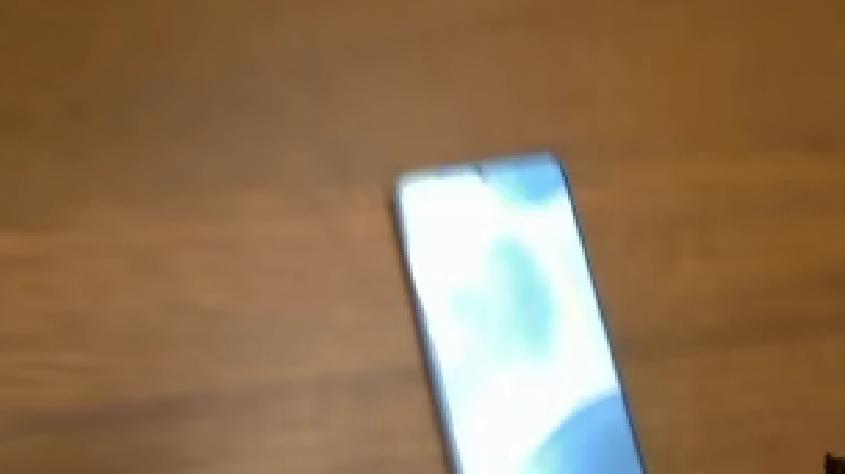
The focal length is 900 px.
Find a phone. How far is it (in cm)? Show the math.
Location: (525, 378)
Edge pixels: (434, 381), (607, 343)
Apparent size = √((607 - 434)² + (381 - 343)²) = 177 px
Physical size ≈ 7.3 cm
Distance from the camera = focal length · physical size / apparent size = 900 · 7.3 / 177 = 37.1 cm
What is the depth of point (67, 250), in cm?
33.8
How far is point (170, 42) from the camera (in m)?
0.371
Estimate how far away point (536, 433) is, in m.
0.346
